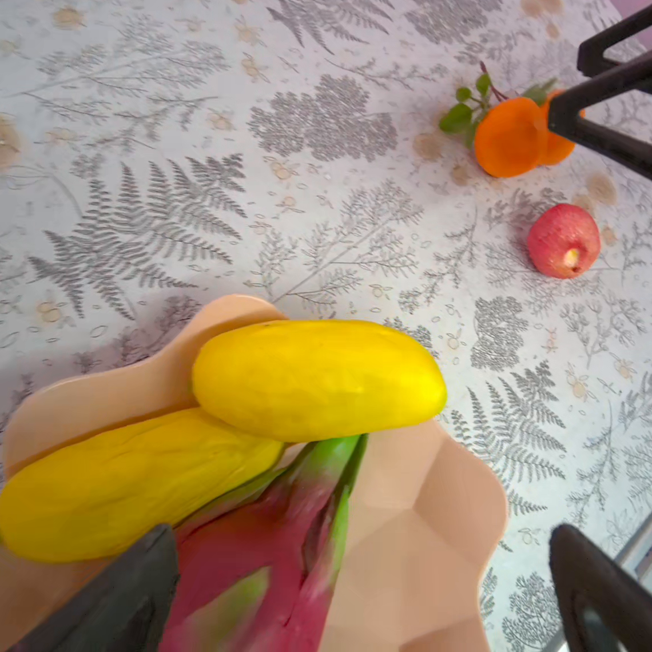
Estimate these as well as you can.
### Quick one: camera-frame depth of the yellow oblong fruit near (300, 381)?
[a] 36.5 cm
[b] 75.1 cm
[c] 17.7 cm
c

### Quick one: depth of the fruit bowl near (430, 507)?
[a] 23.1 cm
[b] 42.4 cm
a

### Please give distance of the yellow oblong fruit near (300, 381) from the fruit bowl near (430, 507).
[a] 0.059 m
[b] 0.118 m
b

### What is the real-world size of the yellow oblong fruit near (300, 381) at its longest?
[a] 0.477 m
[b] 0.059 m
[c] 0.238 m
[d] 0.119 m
d

